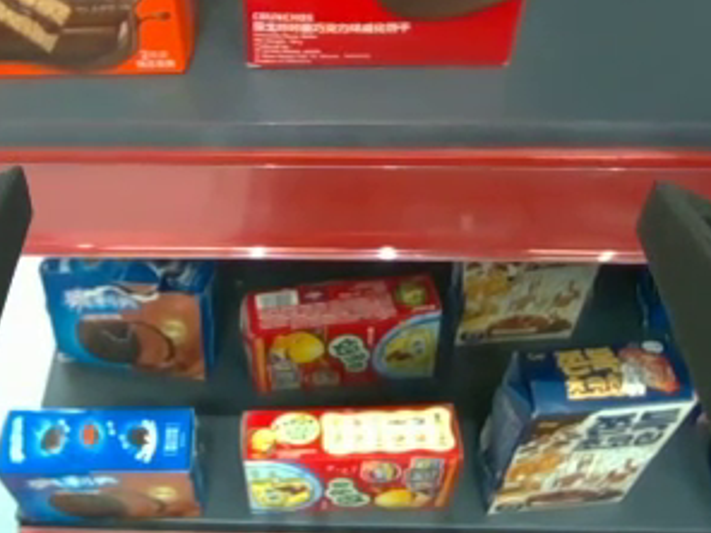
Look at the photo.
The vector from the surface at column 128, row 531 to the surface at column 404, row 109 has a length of 423 mm.
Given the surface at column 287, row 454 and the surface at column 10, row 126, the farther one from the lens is the surface at column 287, row 454.
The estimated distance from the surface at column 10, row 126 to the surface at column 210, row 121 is 69 mm.
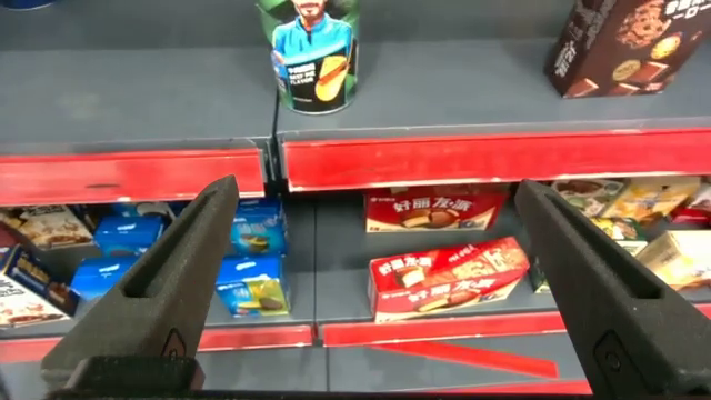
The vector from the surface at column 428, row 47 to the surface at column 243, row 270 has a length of 367 mm.
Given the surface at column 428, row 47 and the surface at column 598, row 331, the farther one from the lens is the surface at column 428, row 47.
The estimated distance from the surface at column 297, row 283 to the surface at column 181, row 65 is 401 mm.
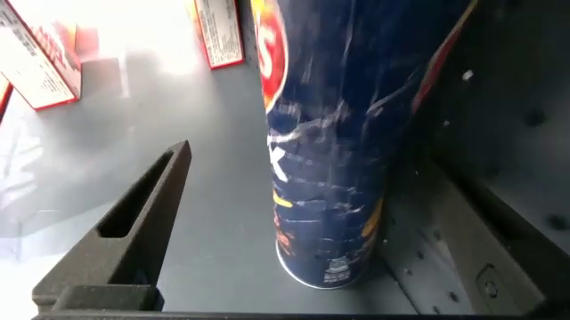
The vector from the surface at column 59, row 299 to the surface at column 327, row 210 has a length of 86 mm.
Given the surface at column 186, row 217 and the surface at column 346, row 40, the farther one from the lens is the surface at column 186, row 217.
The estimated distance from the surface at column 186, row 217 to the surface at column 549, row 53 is 236 mm.
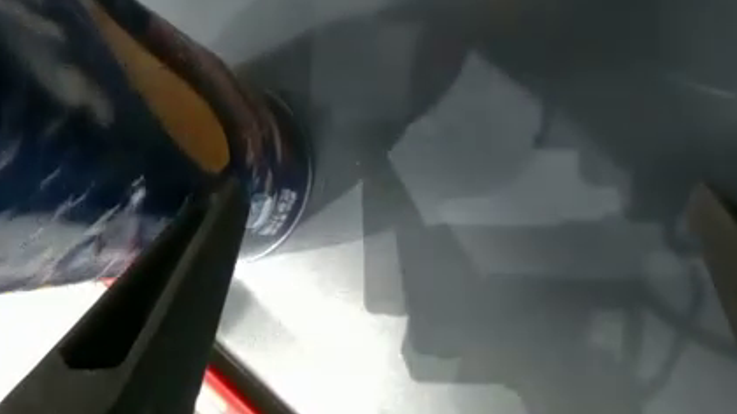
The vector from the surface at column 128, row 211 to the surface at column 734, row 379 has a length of 207 mm.
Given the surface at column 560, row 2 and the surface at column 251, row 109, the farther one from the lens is the surface at column 560, row 2.
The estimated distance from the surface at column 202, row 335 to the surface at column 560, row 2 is 187 mm.
